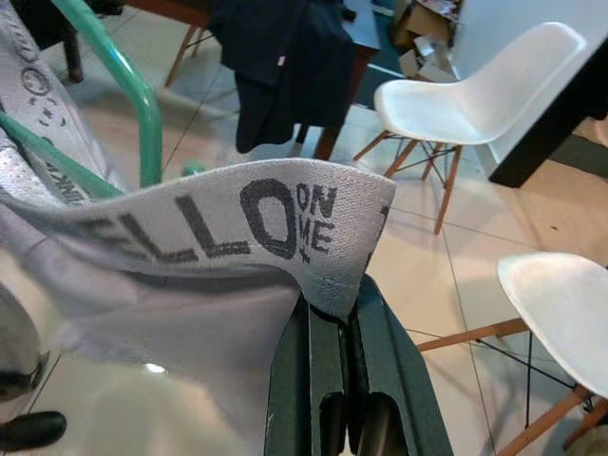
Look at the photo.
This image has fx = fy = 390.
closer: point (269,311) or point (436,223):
point (269,311)
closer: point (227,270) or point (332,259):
point (332,259)
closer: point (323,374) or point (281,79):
point (323,374)
